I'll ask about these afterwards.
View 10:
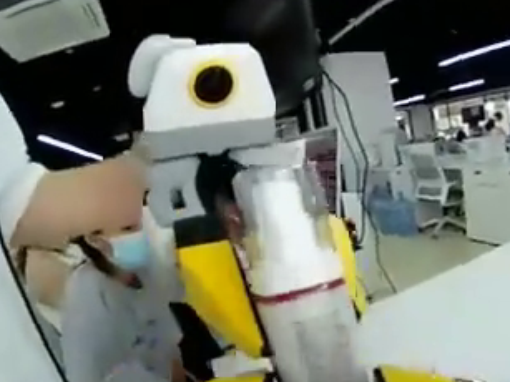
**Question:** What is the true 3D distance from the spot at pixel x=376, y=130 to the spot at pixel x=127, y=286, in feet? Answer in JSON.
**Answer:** {"value_ft": 14.6}

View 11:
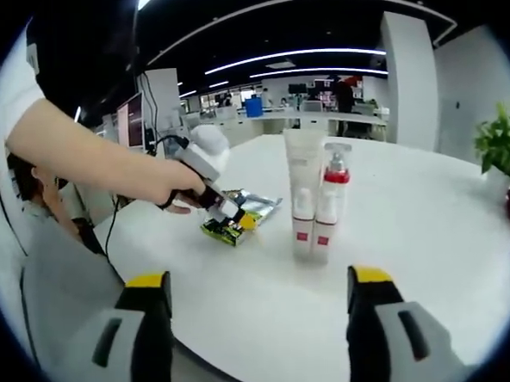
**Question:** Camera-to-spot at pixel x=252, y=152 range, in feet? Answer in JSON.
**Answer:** {"value_ft": 2.8}

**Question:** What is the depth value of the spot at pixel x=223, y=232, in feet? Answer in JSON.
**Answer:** {"value_ft": 1.1}

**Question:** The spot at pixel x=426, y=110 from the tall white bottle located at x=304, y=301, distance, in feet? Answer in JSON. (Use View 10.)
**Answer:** {"value_ft": 18.9}

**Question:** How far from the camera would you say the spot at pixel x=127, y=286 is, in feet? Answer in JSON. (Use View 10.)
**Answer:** {"value_ft": 2.5}

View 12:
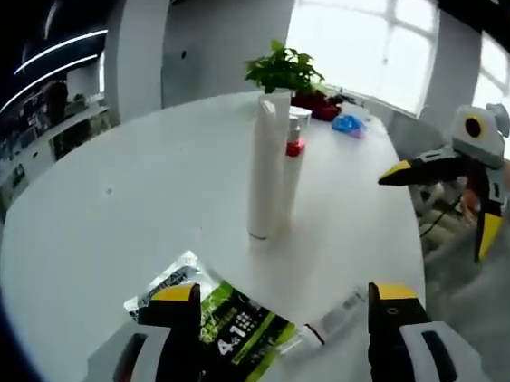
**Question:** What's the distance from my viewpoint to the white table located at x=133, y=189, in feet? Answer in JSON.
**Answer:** {"value_ft": 1.1}

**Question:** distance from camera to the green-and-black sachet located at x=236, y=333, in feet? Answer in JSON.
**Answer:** {"value_ft": 0.5}

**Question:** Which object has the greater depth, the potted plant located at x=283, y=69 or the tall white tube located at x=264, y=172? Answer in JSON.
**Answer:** {"value": "potted plant"}

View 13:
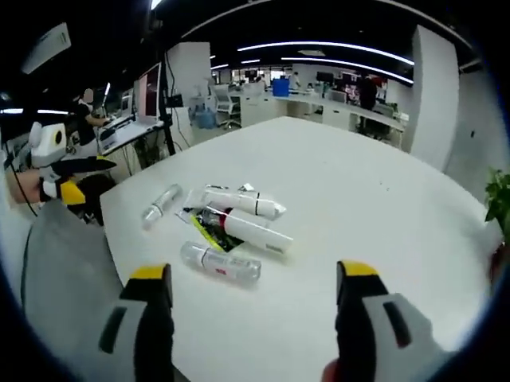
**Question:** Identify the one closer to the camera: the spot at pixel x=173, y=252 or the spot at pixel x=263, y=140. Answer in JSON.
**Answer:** {"value": "spot at pixel x=173, y=252"}

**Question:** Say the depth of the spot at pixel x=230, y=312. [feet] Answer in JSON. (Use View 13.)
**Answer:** {"value_ft": 0.6}

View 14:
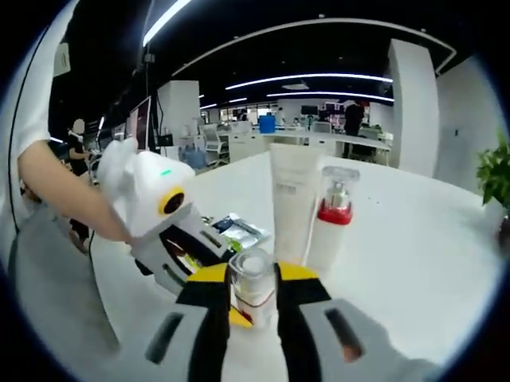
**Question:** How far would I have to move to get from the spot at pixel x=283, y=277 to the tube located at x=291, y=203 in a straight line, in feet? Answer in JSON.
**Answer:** {"value_ft": 0.3}

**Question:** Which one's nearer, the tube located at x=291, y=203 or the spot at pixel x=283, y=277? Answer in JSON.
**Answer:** {"value": "spot at pixel x=283, y=277"}

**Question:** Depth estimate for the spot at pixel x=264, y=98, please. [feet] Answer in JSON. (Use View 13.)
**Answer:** {"value_ft": 8.1}

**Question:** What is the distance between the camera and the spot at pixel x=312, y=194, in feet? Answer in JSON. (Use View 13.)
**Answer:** {"value_ft": 1.2}

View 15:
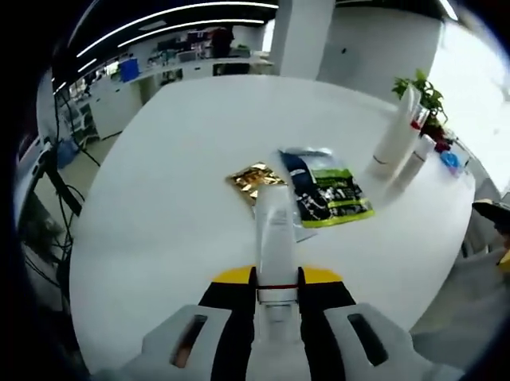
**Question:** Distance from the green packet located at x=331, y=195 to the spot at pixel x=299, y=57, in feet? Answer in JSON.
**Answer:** {"value_ft": 9.1}

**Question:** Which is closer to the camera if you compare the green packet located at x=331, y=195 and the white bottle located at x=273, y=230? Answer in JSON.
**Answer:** {"value": "white bottle"}

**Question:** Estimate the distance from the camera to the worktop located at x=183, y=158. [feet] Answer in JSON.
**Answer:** {"value_ft": 0.8}

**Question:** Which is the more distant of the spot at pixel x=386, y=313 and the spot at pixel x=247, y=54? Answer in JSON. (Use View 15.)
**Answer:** {"value": "spot at pixel x=247, y=54"}

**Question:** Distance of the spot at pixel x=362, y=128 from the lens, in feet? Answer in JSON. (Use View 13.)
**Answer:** {"value_ft": 7.5}

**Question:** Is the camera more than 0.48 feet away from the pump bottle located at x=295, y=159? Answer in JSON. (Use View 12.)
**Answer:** {"value": true}

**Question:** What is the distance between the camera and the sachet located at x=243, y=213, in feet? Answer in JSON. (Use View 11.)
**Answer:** {"value_ft": 0.9}

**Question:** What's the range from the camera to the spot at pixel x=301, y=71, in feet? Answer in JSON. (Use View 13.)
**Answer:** {"value_ft": 15.7}

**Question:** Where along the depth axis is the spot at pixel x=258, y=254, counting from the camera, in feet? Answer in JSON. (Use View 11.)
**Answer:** {"value_ft": 0.9}

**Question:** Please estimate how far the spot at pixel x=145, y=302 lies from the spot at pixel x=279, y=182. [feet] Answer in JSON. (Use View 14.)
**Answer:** {"value_ft": 0.8}

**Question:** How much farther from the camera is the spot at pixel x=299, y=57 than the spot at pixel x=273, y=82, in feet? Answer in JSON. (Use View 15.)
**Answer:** {"value_ft": 4.1}

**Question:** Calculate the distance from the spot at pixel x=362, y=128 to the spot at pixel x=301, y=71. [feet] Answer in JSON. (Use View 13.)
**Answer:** {"value_ft": 13.4}

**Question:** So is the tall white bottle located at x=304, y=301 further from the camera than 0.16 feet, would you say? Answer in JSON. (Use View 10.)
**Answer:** {"value": true}

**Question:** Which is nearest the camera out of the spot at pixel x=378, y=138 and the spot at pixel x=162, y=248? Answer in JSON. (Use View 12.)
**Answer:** {"value": "spot at pixel x=162, y=248"}

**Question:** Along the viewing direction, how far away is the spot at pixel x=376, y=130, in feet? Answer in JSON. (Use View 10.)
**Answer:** {"value_ft": 15.1}

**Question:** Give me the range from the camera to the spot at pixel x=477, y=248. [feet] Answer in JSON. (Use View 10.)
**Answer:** {"value_ft": 8.3}

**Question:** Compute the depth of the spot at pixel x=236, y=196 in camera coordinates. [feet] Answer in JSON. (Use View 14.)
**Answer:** {"value_ft": 1.6}

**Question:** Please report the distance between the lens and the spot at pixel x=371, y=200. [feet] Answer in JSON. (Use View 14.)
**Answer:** {"value_ft": 1.4}

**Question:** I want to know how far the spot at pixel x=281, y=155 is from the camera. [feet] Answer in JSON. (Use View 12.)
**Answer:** {"value_ft": 0.6}

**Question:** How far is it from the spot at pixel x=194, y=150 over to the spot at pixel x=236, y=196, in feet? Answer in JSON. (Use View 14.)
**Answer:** {"value_ft": 11.3}

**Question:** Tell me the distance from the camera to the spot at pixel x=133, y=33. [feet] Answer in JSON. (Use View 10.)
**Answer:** {"value_ft": 10.4}

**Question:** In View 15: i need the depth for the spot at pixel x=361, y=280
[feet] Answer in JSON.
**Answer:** {"value_ft": 0.5}

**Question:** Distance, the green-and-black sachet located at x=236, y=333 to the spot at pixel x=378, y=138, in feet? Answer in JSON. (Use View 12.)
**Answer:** {"value_ft": 3.2}

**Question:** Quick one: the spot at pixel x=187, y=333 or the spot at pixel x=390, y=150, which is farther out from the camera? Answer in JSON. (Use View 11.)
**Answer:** {"value": "spot at pixel x=390, y=150"}

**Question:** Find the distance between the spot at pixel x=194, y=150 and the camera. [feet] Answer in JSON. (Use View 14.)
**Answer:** {"value_ft": 11.7}

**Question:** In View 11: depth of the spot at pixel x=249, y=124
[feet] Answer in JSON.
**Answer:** {"value_ft": 8.8}

